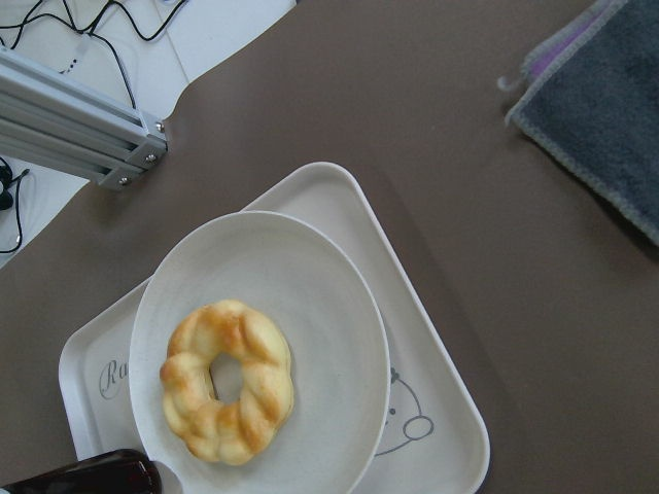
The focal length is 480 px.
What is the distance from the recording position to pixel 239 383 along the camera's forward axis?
0.32 metres

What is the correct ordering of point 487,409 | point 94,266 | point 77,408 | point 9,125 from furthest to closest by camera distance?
point 94,266 > point 77,408 > point 9,125 > point 487,409

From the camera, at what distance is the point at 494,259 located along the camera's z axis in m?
0.27

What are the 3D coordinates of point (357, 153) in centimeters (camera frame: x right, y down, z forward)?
(1.8, -6.1, 31.6)

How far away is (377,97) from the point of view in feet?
1.03

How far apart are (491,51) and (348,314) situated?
7.05 inches

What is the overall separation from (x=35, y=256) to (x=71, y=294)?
7.0 cm

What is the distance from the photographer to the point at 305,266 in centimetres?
30.4

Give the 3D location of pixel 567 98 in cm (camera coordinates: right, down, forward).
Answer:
(12.6, -7.8, 25.3)

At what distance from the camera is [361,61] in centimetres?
32.4

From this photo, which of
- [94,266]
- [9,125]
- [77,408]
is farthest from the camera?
[94,266]

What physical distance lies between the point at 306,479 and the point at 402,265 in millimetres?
141

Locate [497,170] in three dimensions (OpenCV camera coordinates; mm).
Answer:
(96, -43, 274)

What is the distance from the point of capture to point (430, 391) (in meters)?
0.27

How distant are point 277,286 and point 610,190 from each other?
0.657ft

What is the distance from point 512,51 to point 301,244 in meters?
0.17

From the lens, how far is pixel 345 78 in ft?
1.08

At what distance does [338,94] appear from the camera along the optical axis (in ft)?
1.08

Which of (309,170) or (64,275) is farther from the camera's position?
(64,275)

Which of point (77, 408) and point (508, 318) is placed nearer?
point (508, 318)

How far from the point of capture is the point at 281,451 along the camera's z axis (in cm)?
29.7

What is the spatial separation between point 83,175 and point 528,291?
0.34 metres

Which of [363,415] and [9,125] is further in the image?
[9,125]
